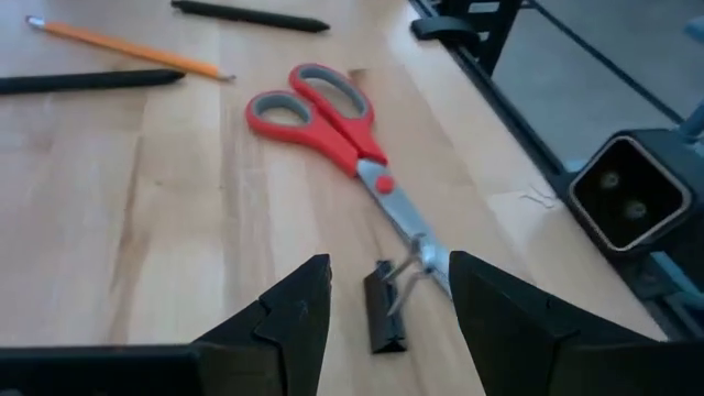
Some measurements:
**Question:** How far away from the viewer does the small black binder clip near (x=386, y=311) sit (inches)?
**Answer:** Around 5.8 in.

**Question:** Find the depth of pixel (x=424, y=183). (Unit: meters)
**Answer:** Around 0.204 m.

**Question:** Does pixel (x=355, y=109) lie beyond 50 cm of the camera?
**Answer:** No.

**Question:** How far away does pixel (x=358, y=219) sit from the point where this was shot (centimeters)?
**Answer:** Around 18.5 cm.

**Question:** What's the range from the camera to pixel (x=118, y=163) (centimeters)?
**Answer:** Around 20.0 cm.

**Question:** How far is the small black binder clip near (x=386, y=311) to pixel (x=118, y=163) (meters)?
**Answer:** Around 0.170 m.

